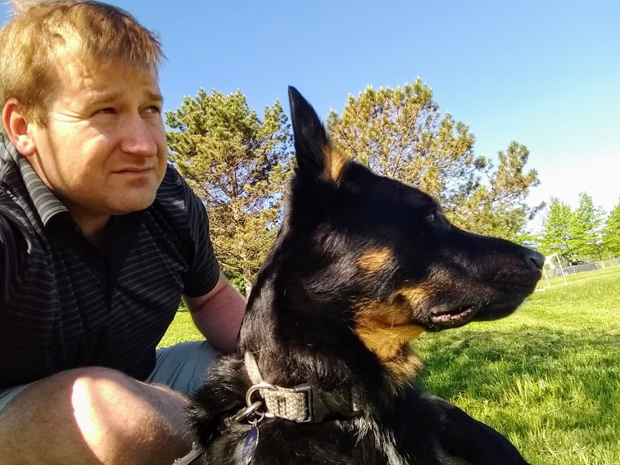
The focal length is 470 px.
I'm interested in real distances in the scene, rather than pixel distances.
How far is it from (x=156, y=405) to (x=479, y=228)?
22.6 meters

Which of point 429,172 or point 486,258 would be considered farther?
point 429,172

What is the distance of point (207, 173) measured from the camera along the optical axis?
24832 millimetres

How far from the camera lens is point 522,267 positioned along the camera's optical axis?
2.41 meters

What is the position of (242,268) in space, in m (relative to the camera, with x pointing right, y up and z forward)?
(-3.42, -1.78, 23.49)

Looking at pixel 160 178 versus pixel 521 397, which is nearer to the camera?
pixel 160 178

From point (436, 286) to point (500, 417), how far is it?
1.81 m

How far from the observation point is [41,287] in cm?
174

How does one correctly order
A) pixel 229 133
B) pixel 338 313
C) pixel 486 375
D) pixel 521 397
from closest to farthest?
pixel 338 313 < pixel 521 397 < pixel 486 375 < pixel 229 133

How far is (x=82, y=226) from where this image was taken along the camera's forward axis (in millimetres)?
2102

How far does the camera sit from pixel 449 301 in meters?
2.25

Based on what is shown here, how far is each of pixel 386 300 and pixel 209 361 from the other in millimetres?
1308

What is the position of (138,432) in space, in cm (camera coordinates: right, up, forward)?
(-66, -76, 178)

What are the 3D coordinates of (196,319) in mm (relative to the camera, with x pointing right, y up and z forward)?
(-749, -573, 3072)

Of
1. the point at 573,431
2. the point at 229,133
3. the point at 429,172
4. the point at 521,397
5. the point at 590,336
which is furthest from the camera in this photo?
the point at 229,133

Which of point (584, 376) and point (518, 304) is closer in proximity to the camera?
point (518, 304)

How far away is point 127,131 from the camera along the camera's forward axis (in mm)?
2007

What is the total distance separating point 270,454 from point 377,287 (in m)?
0.86

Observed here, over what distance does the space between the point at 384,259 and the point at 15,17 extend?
2038mm

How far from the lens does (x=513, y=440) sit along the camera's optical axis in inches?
120

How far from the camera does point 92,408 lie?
5.52 feet

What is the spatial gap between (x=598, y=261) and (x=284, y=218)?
260 feet

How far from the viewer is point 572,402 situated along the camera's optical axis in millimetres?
3695
